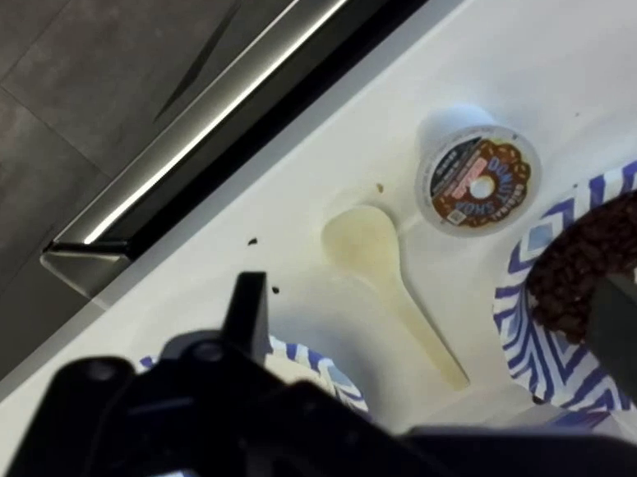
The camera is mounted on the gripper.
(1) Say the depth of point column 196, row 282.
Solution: 321 mm.
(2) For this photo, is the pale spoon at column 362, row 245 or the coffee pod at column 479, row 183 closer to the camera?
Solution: The coffee pod, it seems.
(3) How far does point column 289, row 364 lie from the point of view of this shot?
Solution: Close to 334 mm.
